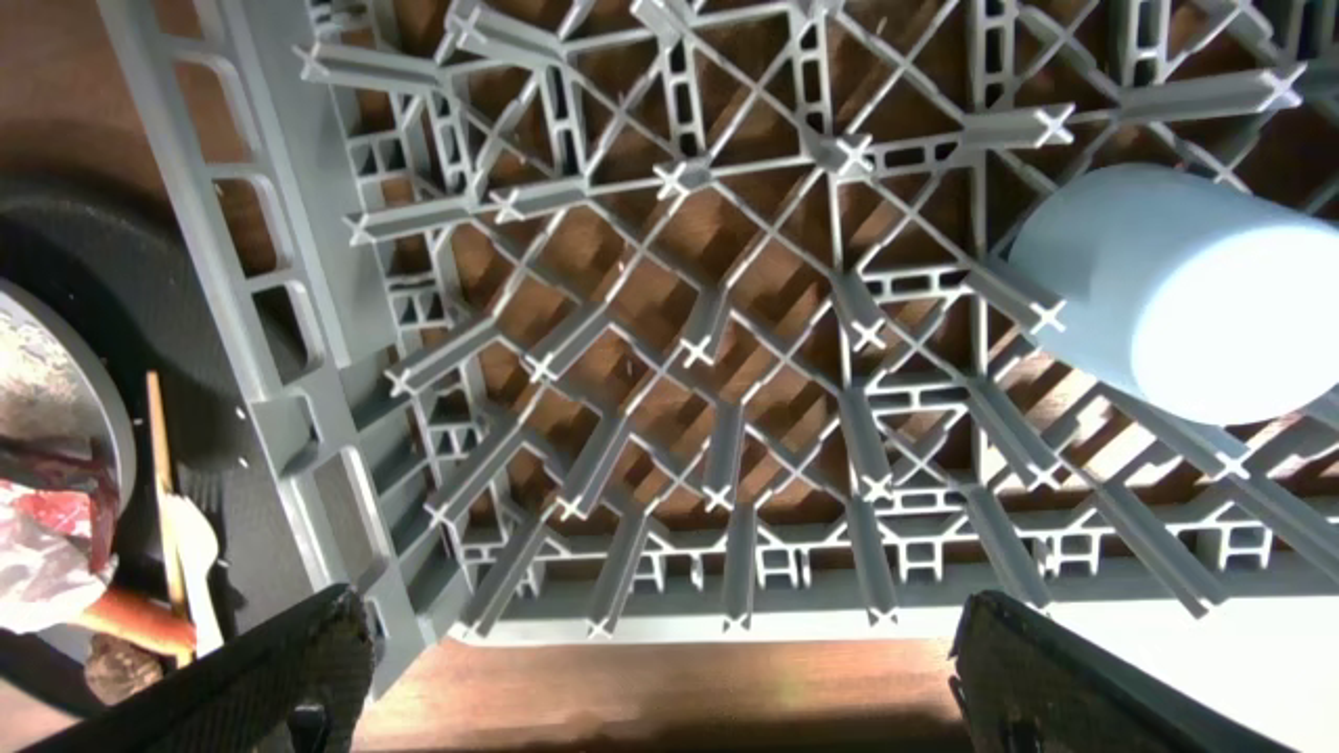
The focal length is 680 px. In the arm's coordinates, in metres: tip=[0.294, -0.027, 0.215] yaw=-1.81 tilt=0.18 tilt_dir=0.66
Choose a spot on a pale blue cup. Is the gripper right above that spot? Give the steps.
Pale blue cup: pixel (1193, 293)
Spot straight below the gripper: (736, 305)
Error right in the image ≈ 0.125 m
Error up in the image ≈ 0.028 m
Image right, in the arm's axes = (cos(yaw), sin(yaw)) = (cos(-1.81), sin(-1.81)) = (-0.237, -0.972)
Image up, in the arm's axes = (-sin(yaw), cos(yaw)) = (0.972, -0.237)
Move = error right × image right + error up × image up = 0.125 × (-0.237, -0.972) + 0.028 × (0.972, -0.237) = (-0.002, -0.128) m
New position = tip + move = (0.294, -0.027) + (-0.002, -0.128) = (0.292, -0.155) m
Length of the move = √((-0.002)² + (-0.128)²) = 0.128 m
Lined up (within 0.02 m)? 0.128 ≥ 0.02, so no
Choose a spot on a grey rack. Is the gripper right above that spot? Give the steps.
Grey rack: pixel (691, 314)
Spot straight below the gripper: (736, 305)
Error right in the image ≈ -0.019 m
Error up in the image ≈ -0.004 m
Image right, in the arm's axes = (cos(yaw), sin(yaw)) = (cos(-1.81), sin(-1.81)) = (-0.237, -0.972)
Image up, in the arm's axes = (-sin(yaw), cos(yaw)) = (0.972, -0.237)
Move = error right × image right + error up × image up = -0.019 × (-0.237, -0.972) + (-0.004) × (0.972, -0.237) = (0.001, 0.019) m
New position = tip + move = (0.294, -0.027) + (0.001, 0.019) = (0.295, -0.008) m
Length of the move = √(0.001² + 0.019²) = 0.019 m
Lined up (within 0.02 m)? 0.019 < 0.02, so yes
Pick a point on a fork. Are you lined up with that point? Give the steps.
Fork: pixel (187, 549)
Spot straight below the gripper: (736, 305)
Error right in the image ≈ -0.316 m
Error up in the image ≈ -0.157 m
Image right, in the arm's axes = (cos(yaw), sin(yaw)) = (cos(-1.81), sin(-1.81)) = (-0.237, -0.972)
Image up, in the arm's axes = (-sin(yaw), cos(yaw)) = (0.972, -0.237)
Move = error right × image right + error up × image up = -0.316 × (-0.237, -0.972) + (-0.157) × (0.972, -0.237) = (-0.078, 0.344) m
New position = tip + move = (0.294, -0.027) + (-0.078, 0.344) = (0.216, 0.317) m
Length of the move = √((-0.078)² + 0.344²) = 0.353 m
Lined up (within 0.02 m)? 0.353 ≥ 0.02, so no
